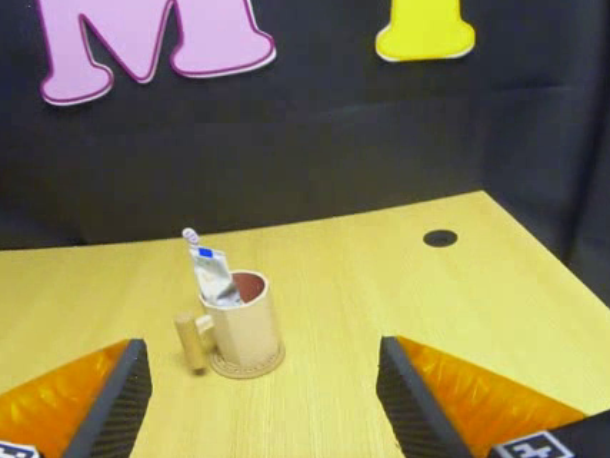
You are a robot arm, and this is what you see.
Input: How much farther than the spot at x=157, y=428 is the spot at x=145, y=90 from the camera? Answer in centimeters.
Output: 18.3 cm
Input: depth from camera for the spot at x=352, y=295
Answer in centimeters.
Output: 60.5 cm
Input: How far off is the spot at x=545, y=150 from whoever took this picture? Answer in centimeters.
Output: 74.4 cm
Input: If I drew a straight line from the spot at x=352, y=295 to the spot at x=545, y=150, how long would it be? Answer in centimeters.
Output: 46.6 cm
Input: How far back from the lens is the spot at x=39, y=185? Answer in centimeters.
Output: 68.6 cm
